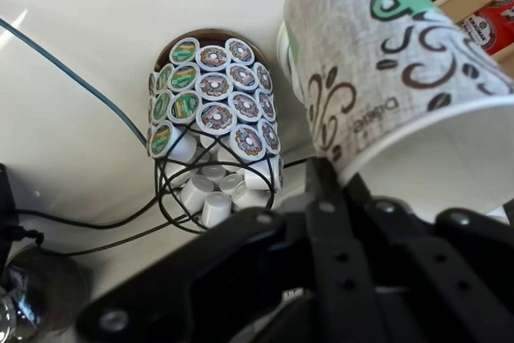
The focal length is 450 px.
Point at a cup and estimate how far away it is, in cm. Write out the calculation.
Location: (388, 57)
Endpoints: (337, 174), (461, 30)
Span in the image = √((461 - 337)² + (174 - 30)²) = 190 px
Actual span ≈ 6.7 cm
Distance from the camera = focal length · actual span / span in the image = 450 · 6.7 / 190 = 15.9 cm
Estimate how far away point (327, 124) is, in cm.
16.1
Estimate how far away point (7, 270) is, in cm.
100.1
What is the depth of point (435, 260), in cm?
9.6
